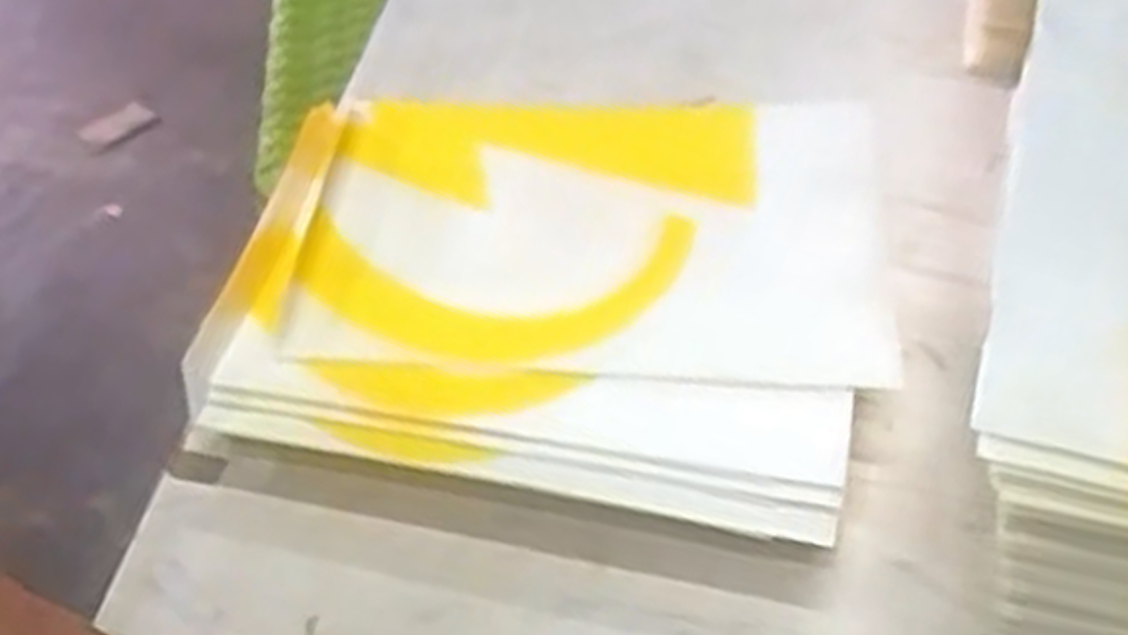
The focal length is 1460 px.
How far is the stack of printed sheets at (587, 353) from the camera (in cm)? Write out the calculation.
Opposite edges: (244, 250), (898, 372)
Actual size ≈ 20.2 cm
Apparent size = √((898 - 244)² + (372 - 250)²) = 665 px
Depth = focal length · actual size / apparent size = 1460 · 20.2 / 665 = 44.3 cm
